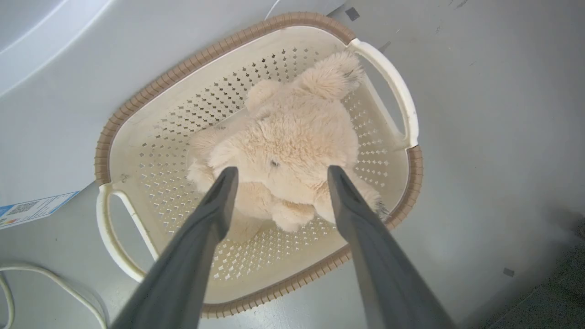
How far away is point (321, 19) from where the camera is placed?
0.22 metres

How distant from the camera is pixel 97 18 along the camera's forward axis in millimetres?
138

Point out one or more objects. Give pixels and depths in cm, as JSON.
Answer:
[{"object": "laundry basket", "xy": [137, 98], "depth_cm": 21.9}, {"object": "cream plush toy animal", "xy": [297, 132], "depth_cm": 18.3}]

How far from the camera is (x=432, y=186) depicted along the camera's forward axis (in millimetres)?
359

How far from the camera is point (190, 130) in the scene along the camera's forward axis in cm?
32.5

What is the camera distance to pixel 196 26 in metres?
0.19

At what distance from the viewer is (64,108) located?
0.19 meters

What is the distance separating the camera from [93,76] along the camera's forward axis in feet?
0.58

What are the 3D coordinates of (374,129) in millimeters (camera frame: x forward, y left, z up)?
(251, -99, 34)

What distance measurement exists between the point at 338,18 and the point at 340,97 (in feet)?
0.75

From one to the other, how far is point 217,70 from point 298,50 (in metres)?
0.10

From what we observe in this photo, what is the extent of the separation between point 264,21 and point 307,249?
24.9cm

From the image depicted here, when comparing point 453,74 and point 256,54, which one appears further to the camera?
point 453,74

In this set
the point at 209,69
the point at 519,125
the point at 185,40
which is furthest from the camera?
the point at 519,125

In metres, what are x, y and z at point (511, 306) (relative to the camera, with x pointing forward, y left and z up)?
(0.346, -0.379, -0.249)

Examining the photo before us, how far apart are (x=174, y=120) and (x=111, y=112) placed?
6.5 cm

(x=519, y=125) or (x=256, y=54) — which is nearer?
(x=256, y=54)

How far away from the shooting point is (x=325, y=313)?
36.7 centimetres
